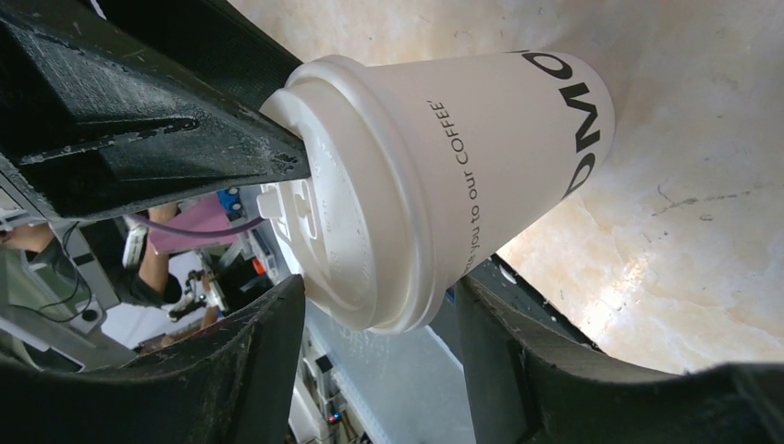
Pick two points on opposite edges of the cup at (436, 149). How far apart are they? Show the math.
Actual span ≈ 7.3 cm
Opposite edges: (434, 60), (440, 304)
Apparent span = √((440 − 434)² + (304 − 60)²) = 244 px
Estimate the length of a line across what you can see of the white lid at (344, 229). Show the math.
Actual span ≈ 7.7 cm
Opposite edges: (276, 92), (395, 331)
Apparent span = √((395 − 276)² + (331 − 92)²) = 267 px
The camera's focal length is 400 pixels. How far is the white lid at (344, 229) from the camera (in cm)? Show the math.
Distance from the camera = focal length × actual span / apparent span = 400 × 7.7 / 267 = 11.5 cm
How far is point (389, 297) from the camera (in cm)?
10.5
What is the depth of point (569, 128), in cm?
13.5
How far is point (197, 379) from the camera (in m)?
0.062
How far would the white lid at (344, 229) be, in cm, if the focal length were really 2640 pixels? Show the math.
Distance from the camera = focal length × actual span / apparent span = 2640 × 7.7 / 267 = 76.1 cm
